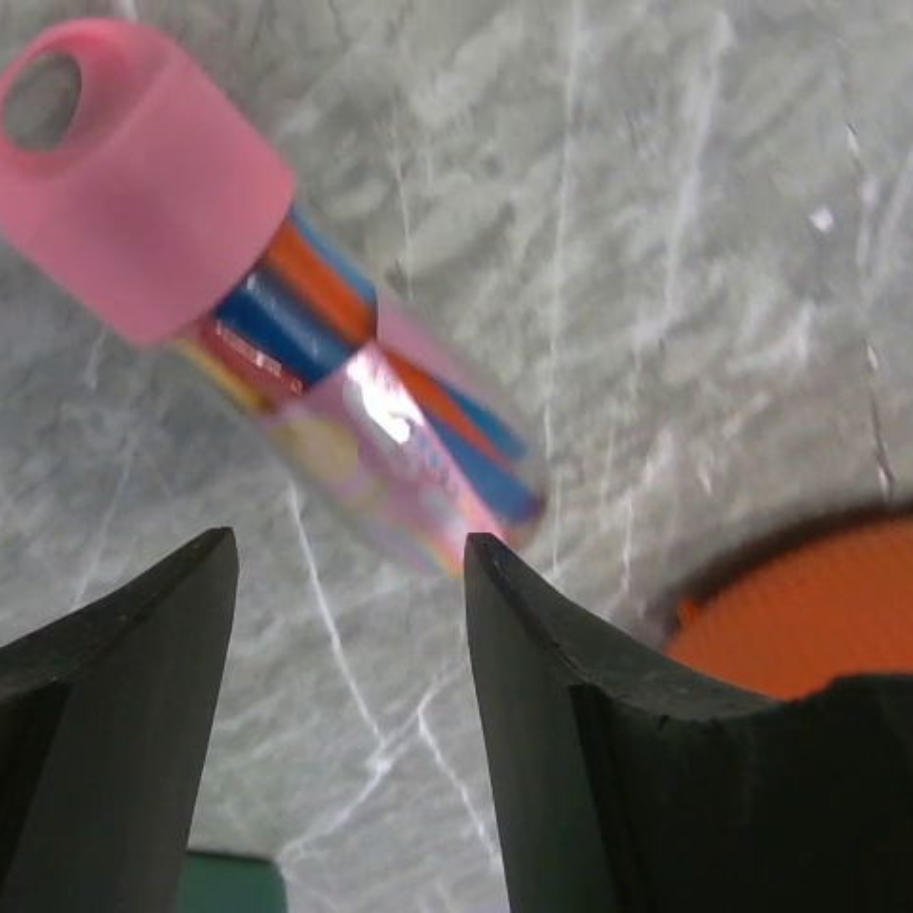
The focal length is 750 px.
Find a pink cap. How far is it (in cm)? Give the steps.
Location: (160, 194)
Edge pixels: (34, 263), (214, 83)
Apparent size = √((214 - 34)² + (263 - 83)²) = 255 px
Actual size ≈ 4.0 cm
Depth = focal length · actual size / apparent size = 750 · 4.0 / 255 = 11.8 cm
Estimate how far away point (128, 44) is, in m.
0.116
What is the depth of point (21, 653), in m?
0.086
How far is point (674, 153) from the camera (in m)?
0.159
